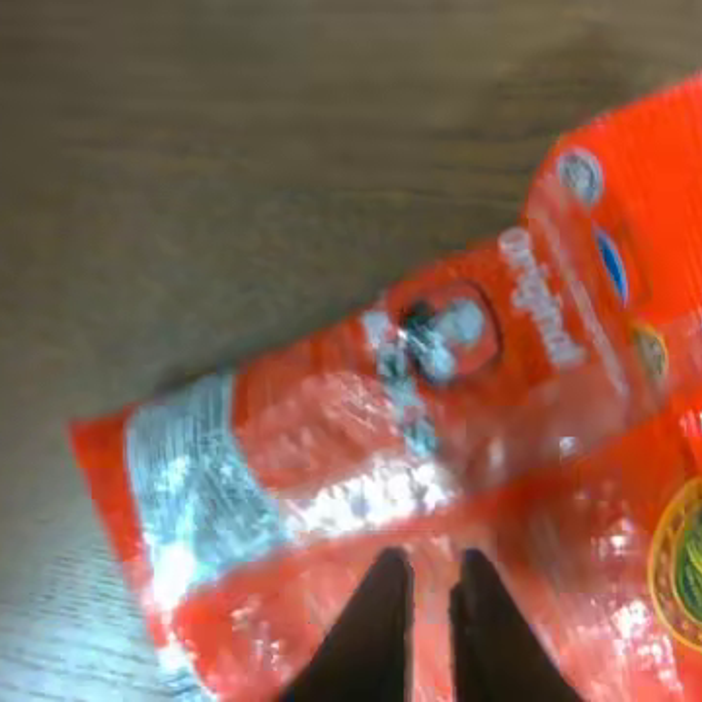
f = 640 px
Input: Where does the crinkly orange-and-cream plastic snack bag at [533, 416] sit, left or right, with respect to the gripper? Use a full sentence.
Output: In the photo, the crinkly orange-and-cream plastic snack bag at [533, 416] is found to the right of the gripper.
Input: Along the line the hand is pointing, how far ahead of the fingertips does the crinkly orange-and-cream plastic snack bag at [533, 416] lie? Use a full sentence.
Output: Along where the gripper points, the separation between its tips and the crinkly orange-and-cream plastic snack bag at [533, 416] is 0.029 meters.
